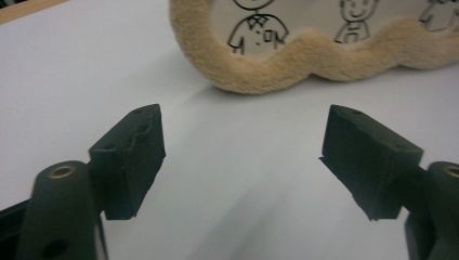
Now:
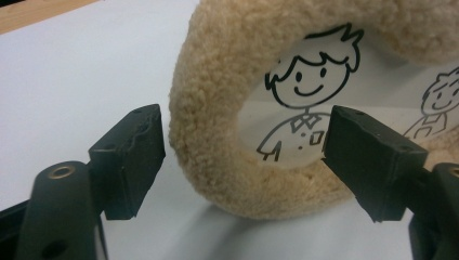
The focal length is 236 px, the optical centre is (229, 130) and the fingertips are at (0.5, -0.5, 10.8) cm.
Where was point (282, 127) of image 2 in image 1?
[241, 24]
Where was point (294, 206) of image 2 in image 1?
[263, 91]
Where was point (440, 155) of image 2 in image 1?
[364, 53]
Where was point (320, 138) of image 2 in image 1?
[271, 36]
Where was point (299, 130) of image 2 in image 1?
[254, 28]
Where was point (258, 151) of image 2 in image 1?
[228, 44]
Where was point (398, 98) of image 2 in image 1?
[321, 5]
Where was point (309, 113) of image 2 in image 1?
[258, 14]
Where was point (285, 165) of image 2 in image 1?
[250, 57]
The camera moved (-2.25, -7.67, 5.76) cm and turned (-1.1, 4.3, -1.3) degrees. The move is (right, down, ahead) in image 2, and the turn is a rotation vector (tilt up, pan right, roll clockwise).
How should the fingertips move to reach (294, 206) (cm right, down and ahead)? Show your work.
Match in image 1: (263, 91)
Lens distortion: small
With the camera's turn undone = (263, 91) rotated by (1.1, -4.3, 1.3) degrees = (246, 87)
Parallax in y = 87 − 206 = -119 px
Pixels from centre = 87 − 130 = -43 px
Depth = (focal length × move down − pixels from centre × move ahead) / parallax = (236 × (-7.67) − (-43) × 5.76) / (-119) = (-1810.12 − (-247.68)) / (-119) = -1562.44 / (-119) = 13.1 cm
Right of the camera = (x − centre x) × depth / focal length = (294 − 229) × 13.1 / 236 = 3.6 cm
Down from the camera = (y − centre y) × depth / focal length = (206 − 130) × 13.1 / 236 = 4.2 cm
Offset = (right, down, depth) − fingertips = (3.6, 4.2, 13.1) − (0.5, -0.5, 10.8) = (3.1, 4.7, 2.3) cm
Between the fingers? no
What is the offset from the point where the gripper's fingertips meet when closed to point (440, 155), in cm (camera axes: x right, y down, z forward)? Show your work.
Match in image 1: (364, 53)
Lens distortion: small
With the camera's turn undone = (364, 53) rotated by (1.1, -4.3, 1.3) degrees = (344, 54)
Parallax in y = 54 − 155 = -101 px
Pixels from centre = 54 − 130 = -76 px
Depth = (focal length × move down − pixels from centre × move ahead) / parallax = (236 × (-7.67) − (-76) × 5.76) / (-101) = (-1810.12 − (-437.76)) / (-101) = -1372.36 / (-101) = 13.6 cm
Right of the camera ≈ 12.3 cm
Down from the camera ≈ 1.5 cm
Offset = (right, down, depth) − fingertips = (12.3, 1.5, 13.6) − (0.5, -0.5, 10.8) = (11.8, 2.0, 2.8) cm
Between the fingers? no
